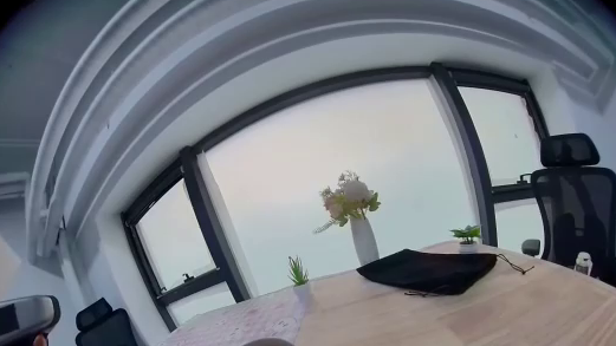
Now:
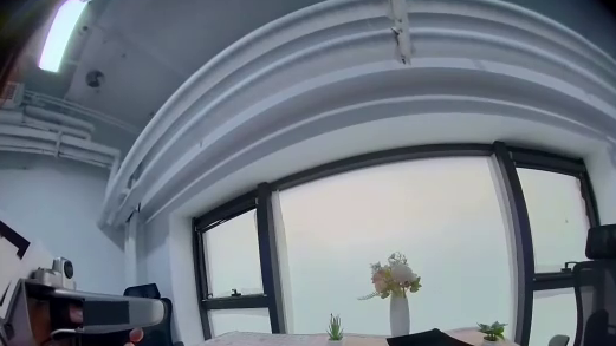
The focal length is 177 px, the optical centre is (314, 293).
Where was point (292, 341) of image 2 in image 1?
[257, 303]
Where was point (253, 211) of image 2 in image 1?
[181, 182]
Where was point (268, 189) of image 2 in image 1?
[192, 153]
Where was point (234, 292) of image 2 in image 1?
[186, 277]
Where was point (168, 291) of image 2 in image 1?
[119, 300]
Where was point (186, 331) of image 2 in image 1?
[152, 336]
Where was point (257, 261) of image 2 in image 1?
[200, 235]
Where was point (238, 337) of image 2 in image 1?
[200, 319]
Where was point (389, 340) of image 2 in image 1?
[360, 270]
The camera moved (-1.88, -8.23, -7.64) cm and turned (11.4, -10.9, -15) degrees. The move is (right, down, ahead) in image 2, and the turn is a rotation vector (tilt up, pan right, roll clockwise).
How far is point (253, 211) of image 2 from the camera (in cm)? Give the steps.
Same point in image 1: (181, 182)
Lens distortion: too large to triangulate
Estimated depth ≈ 134.4 cm
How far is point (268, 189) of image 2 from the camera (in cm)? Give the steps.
Same point in image 1: (192, 153)
Lens distortion: too large to triangulate
Estimated depth ≈ 123.3 cm
